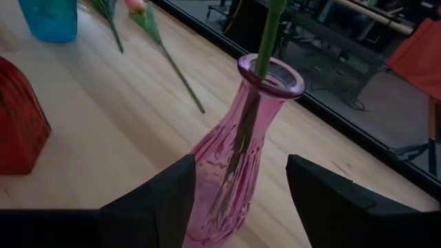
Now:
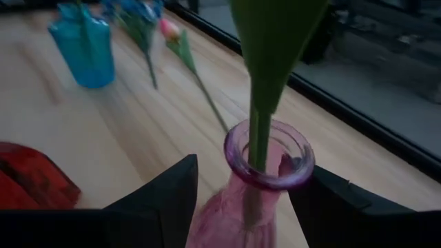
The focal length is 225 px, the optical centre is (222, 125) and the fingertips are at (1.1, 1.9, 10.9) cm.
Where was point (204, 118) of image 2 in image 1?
[169, 80]
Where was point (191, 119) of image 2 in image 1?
[159, 81]
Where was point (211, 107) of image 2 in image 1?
[176, 72]
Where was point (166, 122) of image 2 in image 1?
[135, 81]
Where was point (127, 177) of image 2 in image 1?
[101, 124]
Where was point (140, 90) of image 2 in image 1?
[105, 51]
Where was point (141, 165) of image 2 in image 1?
[116, 117]
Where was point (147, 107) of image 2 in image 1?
[114, 66]
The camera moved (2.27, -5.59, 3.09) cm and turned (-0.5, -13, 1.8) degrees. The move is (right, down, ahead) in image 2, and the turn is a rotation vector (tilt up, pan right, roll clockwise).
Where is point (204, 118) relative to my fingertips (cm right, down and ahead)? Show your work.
Same point in image 1: (169, 80)
Lens distortion: small
Without the rotation = (169, 80) rotated by (0.5, 13, -1.8) degrees = (220, 80)
Shift in y = 80 − 118 = -38 px
Pixels from centre = 80 − 125 = -45 px
Depth = (focal length × move down − pixels from centre × move ahead) ÷ shift = (225 × (-5.59) − (-45) × 3.09) ÷ (-38) = (-1257.75 − (-139.05)) ÷ (-38) = -1118.7 ÷ (-38) = 29.4 cm
Right of the camera = (x − centre x) × depth ÷ focal length = (204 − 222) × 29.4 ÷ 225 = -2.4 cm
Down from the camera = (y − centre y) × depth ÷ focal length = (118 − 125) × 29.4 ÷ 225 = -0.9 cm
Offset = (right, down, depth) − fingertips = (-2.4, -0.9, 29.4) − (1.1, 1.9, 10.9) = (-3.5, -2.8, 18.5) cm
Is that point where the fingertips would close? no
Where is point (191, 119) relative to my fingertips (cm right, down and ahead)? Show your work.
Same point in image 1: (159, 81)
Lens distortion: small
Without the rotation = (159, 81) rotated by (0.5, 13, -1.8) degrees = (210, 82)
Shift in y = 82 − 119 = -37 px
Pixels from centre = 82 − 125 = -43 px
Depth = (focal length × move down − pixels from centre × move ahead) ÷ shift = (225 × (-5.59) − (-43) × 3.09) ÷ (-37) = (-1257.75 − (-132.87)) ÷ (-37) = -1124.88 ÷ (-37) = 30.4 cm
Right of the camera = (x − centre x) × depth ÷ focal length = (191 − 222) × 30.4 ÷ 225 = -4.2 cm
Down from the camera = (y − centre y) × depth ÷ focal length = (119 − 125) × 30.4 ÷ 225 = -0.8 cm
Offset = (right, down, depth) − fingertips = (-4.2, -0.8, 30.4) − (1.1, 1.9, 10.9) = (-5.3, -2.7, 19.5) cm
Is that point where the fingertips would close? no
